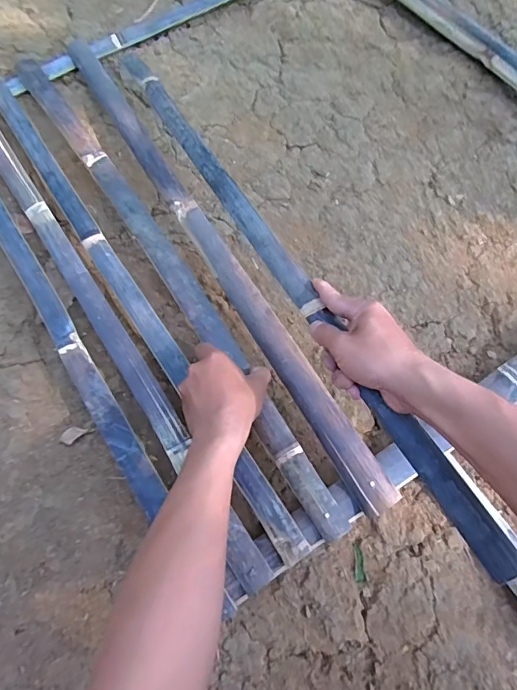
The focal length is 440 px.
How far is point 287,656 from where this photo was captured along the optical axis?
468 mm

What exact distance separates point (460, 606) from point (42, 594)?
45.9cm

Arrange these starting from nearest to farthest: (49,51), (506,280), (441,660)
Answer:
(441,660), (506,280), (49,51)

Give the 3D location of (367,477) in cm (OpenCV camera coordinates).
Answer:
(12.2, 14.9, 49.8)

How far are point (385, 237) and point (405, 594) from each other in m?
0.474

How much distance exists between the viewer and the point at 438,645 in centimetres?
46.3

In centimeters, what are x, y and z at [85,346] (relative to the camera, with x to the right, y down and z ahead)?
(-22.6, 0.2, 58.0)

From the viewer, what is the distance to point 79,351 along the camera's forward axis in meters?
0.567

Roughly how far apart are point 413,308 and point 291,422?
0.243m

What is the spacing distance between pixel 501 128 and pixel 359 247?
34.3cm

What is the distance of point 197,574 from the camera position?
314mm

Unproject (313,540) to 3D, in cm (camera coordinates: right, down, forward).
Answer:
(6.1, 21.3, 48.6)

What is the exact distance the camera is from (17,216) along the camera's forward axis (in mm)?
674

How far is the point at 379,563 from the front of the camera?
0.494 meters

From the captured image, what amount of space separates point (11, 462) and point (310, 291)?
422 millimetres

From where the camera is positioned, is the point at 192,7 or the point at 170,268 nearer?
the point at 170,268

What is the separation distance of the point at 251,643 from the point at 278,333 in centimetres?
34.5

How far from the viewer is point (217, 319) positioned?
1.876ft

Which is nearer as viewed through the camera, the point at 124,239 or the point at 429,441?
the point at 429,441

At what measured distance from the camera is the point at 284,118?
2.522 ft

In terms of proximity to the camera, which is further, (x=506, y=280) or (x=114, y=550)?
(x=506, y=280)

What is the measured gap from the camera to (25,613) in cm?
49.0

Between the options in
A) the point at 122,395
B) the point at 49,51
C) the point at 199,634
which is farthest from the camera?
the point at 49,51
